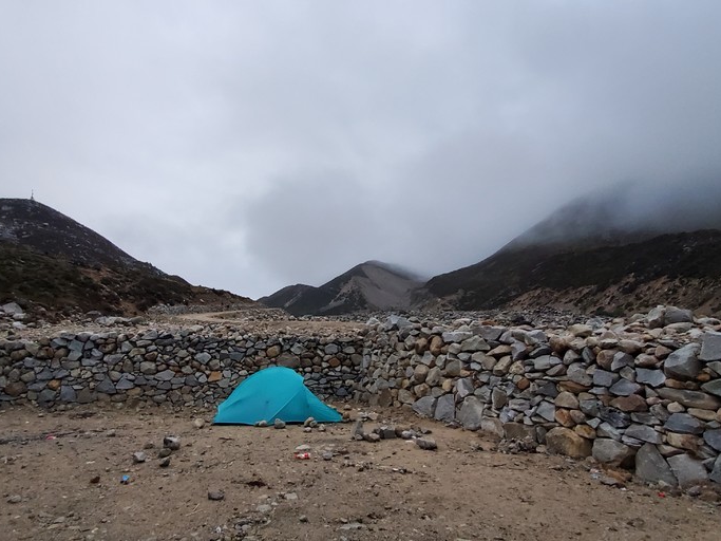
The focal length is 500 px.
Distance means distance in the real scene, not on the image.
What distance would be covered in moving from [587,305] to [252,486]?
56.2 metres

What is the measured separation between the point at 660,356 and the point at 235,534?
4.57m

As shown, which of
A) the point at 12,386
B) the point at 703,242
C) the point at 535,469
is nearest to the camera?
the point at 535,469

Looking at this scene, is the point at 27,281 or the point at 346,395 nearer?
the point at 346,395

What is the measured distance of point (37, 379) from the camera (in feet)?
31.0

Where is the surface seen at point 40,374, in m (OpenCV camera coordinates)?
(-6.30, 2.05, 9.49)

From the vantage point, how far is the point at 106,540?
3.80 m

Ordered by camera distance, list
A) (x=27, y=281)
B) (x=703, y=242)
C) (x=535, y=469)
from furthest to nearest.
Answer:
(x=703, y=242) > (x=27, y=281) > (x=535, y=469)

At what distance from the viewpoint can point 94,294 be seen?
27565 millimetres

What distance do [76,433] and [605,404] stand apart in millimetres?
7424

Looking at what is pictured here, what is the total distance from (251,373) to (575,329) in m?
6.78

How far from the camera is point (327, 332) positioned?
12076 mm

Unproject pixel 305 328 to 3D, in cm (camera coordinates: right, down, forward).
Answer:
(-143, 149, 1276)

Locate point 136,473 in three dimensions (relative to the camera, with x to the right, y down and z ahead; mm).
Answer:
(-2485, 2254, 5397)

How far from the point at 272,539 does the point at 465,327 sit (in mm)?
5436

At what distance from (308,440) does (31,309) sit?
1815cm

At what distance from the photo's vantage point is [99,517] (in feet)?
13.9

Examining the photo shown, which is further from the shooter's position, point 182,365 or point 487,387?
point 182,365

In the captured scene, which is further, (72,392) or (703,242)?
(703,242)

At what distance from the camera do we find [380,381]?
33.7ft

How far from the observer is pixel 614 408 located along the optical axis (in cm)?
568

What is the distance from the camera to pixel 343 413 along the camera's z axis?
945cm

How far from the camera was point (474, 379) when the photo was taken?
7805 millimetres
